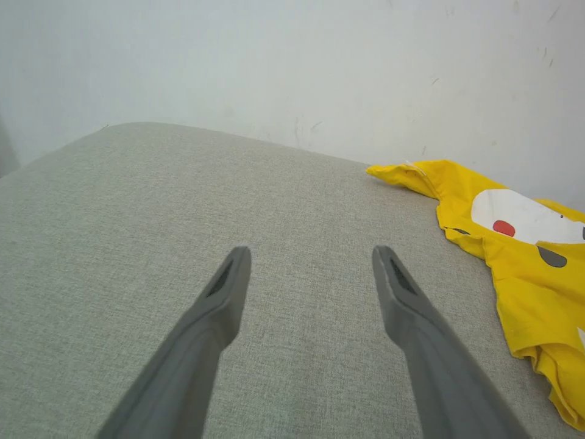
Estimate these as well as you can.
the spot at pixel [187, 142] camera depth: 44.6 centimetres
depth of the spot at pixel [229, 408]: 17.5 centimetres
measured depth of the spot at pixel [370, 79]: 53.6 centimetres
spatial distance the spot at pixel [56, 199] to the spot at pixel [258, 380]: 26.8 centimetres
